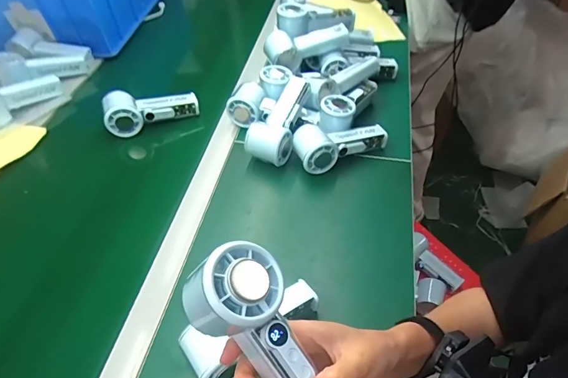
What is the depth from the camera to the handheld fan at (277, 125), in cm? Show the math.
Opposite edges: (296, 76), (261, 160)
Real span across the view ≈ 14.8 cm
Span in pixels = √((296 − 261)² + (160 − 76)²) = 91 px
Focal length ≈ 390 px
Distance from the camera = focal length × real span ÷ span in pixels = 390 × 14.8 ÷ 91 = 63.4 cm
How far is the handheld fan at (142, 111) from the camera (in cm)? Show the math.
Opposite edges: (102, 114), (199, 114)
Real span across the view ≈ 16.6 cm
Span in pixels = 199 − 102 = 97 px
Distance from the camera = focal length × real span ÷ span in pixels = 390 × 16.6 ÷ 97 = 66.7 cm
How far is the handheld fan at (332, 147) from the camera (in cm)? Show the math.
Opposite edges: (292, 141), (386, 143)
Real span across the view ≈ 14.9 cm
Span in pixels = √((386 − 292)² + (143 − 141)²) = 94 px
Distance from the camera = focal length × real span ÷ span in pixels = 390 × 14.9 ÷ 94 = 61.8 cm
